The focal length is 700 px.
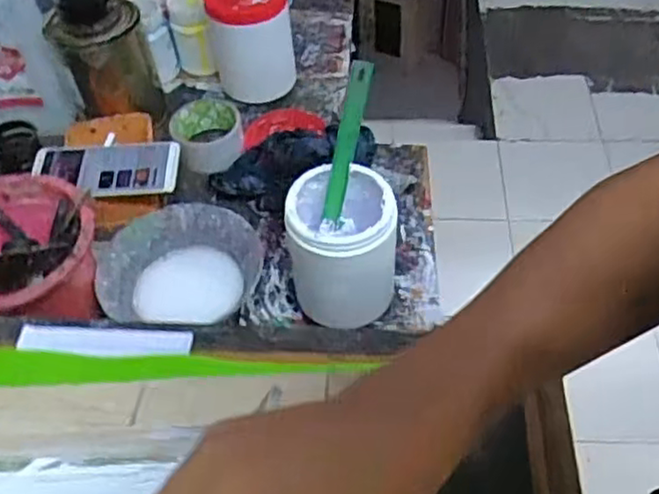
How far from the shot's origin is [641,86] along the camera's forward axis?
80.33 inches

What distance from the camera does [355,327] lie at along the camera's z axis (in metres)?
0.708

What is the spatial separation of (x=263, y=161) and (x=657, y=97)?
5.411 feet

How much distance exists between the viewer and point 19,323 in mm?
541

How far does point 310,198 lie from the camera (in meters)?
0.669

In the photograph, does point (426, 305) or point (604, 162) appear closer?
point (426, 305)

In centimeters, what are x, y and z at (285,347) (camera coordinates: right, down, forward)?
(-3.3, 7.5, 52.3)

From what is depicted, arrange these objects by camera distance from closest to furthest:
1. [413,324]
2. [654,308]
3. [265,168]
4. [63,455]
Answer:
[654,308], [63,455], [413,324], [265,168]

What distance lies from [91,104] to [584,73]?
1640 mm

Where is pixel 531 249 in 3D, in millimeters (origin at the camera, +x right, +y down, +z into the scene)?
(106, 1, 360)

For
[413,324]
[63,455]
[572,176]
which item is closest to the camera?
[63,455]

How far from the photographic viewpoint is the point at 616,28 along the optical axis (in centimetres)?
209.0

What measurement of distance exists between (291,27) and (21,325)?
668 millimetres

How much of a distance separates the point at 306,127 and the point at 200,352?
42.6 centimetres

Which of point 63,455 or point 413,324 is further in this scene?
point 413,324

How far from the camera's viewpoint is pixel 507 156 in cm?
196.5

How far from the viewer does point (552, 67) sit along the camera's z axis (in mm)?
2079

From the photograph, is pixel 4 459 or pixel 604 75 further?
pixel 604 75

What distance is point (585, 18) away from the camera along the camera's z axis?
2.118 m

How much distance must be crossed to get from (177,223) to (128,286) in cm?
8.4

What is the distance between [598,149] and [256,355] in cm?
174.4

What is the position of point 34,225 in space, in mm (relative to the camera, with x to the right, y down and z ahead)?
(-290, -21, 706)

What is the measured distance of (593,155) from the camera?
6.556 feet
